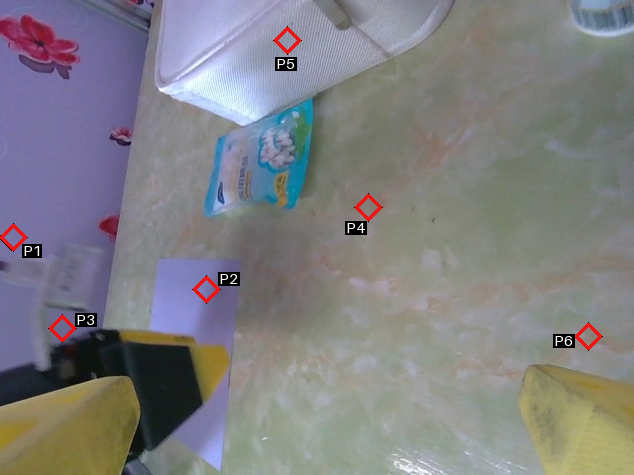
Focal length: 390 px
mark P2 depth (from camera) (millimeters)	418
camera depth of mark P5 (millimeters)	257
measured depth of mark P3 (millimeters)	670
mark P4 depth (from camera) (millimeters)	274
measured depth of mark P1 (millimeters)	628
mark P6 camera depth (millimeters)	173
